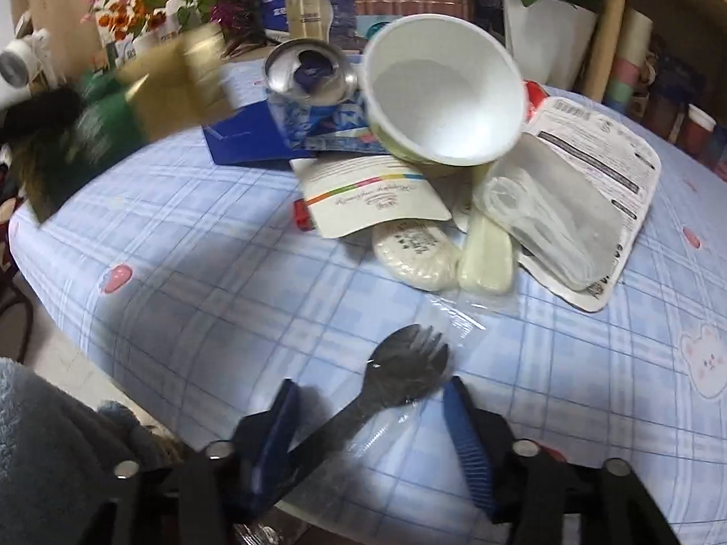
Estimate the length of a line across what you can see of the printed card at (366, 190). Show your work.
True size ~ 6.7 cm
Opposite edges: (303, 201), (428, 181)
Size in pixels = sqrt((428 - 303)**2 + (201 - 181)**2) = 127 px
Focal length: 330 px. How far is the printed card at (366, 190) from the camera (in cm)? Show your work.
Depth = focal length * true size / size in pixels = 330 * 6.7 / 127 = 17.4 cm
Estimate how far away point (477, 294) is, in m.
0.154
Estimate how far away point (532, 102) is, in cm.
20.9
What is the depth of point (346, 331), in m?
0.144
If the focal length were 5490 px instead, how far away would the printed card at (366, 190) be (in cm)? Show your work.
Depth = focal length * true size / size in pixels = 5490 * 6.7 / 127 = 289.6 cm
